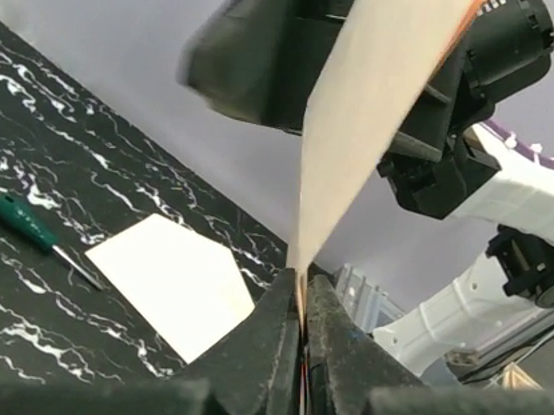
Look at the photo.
* **the point at <450, 154> distance to camera:** 36 centimeters
* **the point at <171, 108> distance from viewpoint:** 95 centimeters
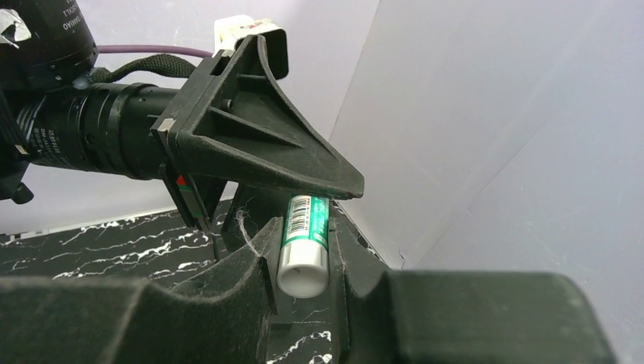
* **the point at <543, 174> distance to camera:** 53 centimeters
* **the point at <418, 164> distance from viewpoint:** 71 centimeters
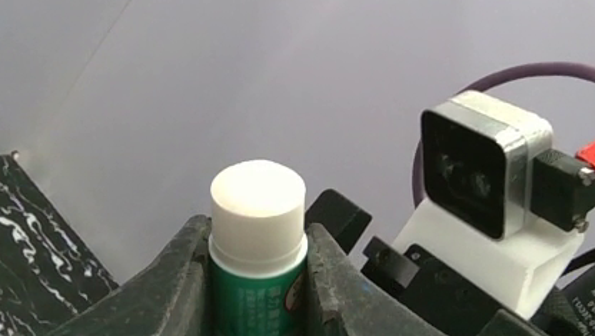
* **the point at <436, 299> distance to camera:** 21 centimeters
* **the point at <316, 20> distance from viewpoint:** 79 centimeters
